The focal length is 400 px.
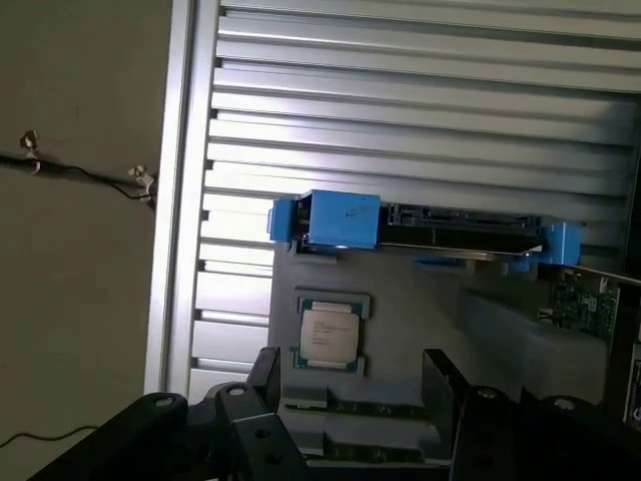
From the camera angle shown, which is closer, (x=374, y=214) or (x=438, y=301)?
(x=374, y=214)

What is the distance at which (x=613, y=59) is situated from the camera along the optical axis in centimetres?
29.5

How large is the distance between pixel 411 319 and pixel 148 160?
101.7 cm

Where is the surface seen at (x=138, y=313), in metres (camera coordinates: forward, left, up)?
(1.138, 0.526, -0.197)

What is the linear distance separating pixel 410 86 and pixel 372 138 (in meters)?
0.05

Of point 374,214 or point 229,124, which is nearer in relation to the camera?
point 374,214

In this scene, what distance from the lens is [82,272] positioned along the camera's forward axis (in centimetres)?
114.4

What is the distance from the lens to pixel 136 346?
44.98 inches

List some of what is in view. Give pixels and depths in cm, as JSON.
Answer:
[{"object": "cpu", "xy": [329, 334], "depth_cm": 28.6}, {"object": "grey holder", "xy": [421, 316], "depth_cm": 29.9}, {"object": "green circuit card", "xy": [582, 302], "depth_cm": 24.1}]

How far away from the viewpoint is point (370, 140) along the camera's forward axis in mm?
304

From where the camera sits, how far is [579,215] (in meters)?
0.30

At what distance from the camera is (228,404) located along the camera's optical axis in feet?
0.30

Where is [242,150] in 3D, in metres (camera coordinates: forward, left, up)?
(0.305, 0.060, 0.073)

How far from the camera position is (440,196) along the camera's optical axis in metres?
0.30

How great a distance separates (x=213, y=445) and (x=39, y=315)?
134.3 cm

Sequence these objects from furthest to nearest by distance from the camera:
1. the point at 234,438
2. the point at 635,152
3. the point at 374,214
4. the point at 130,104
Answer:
the point at 130,104 → the point at 635,152 → the point at 374,214 → the point at 234,438

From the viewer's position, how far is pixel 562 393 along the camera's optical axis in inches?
6.36

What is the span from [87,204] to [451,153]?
1.14 metres
